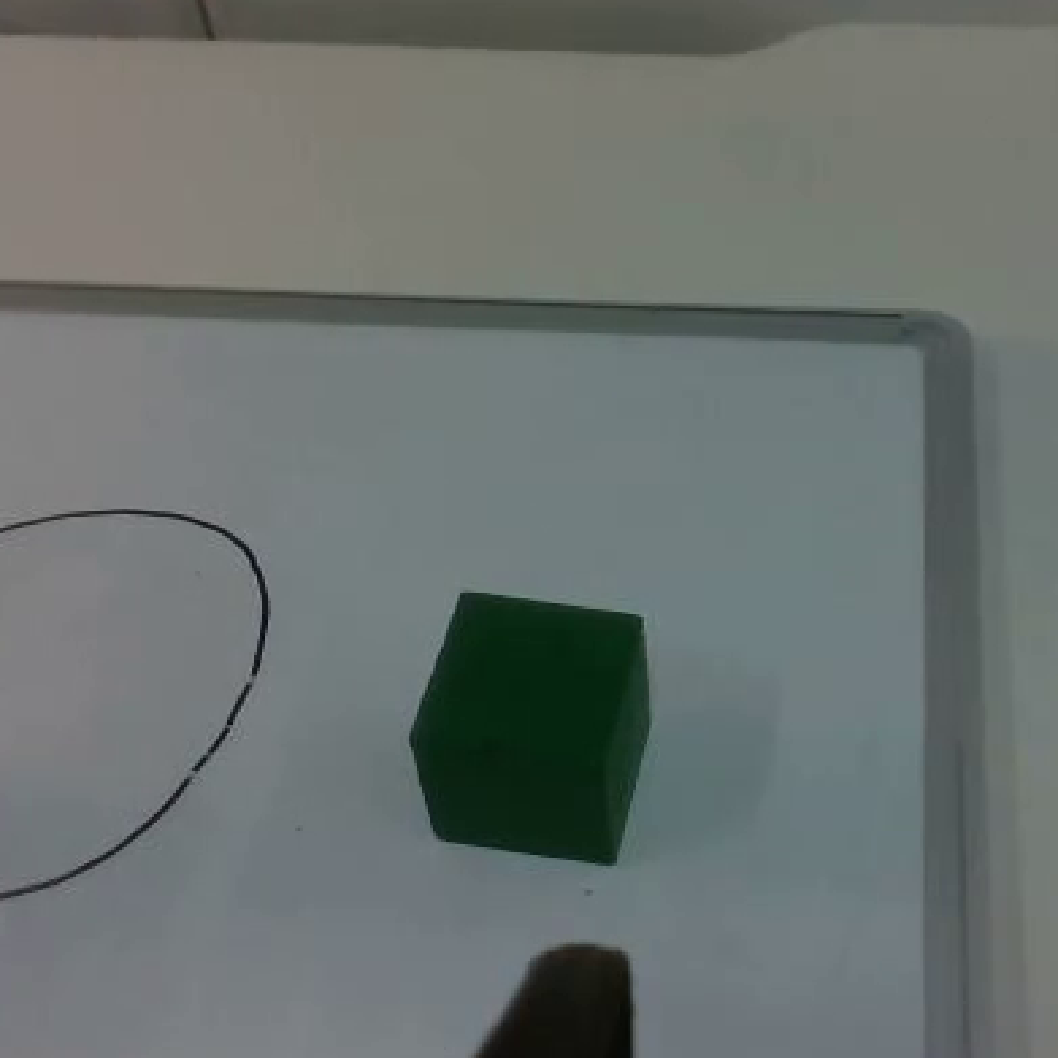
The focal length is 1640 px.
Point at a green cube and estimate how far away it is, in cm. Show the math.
Location: (531, 721)
Opposite edges: (514, 848), (547, 604)
Size in pixels = sqrt((547 - 514)**2 + (848 - 604)**2) = 246 px
Real size ~ 6.4 cm
Depth = focal length * real size / size in pixels = 1640 * 6.4 / 246 = 42.7 cm
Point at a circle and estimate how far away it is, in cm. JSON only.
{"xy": [33, 664], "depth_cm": 48.3}
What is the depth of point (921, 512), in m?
0.513
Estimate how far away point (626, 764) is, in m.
0.421
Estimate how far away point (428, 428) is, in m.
0.546
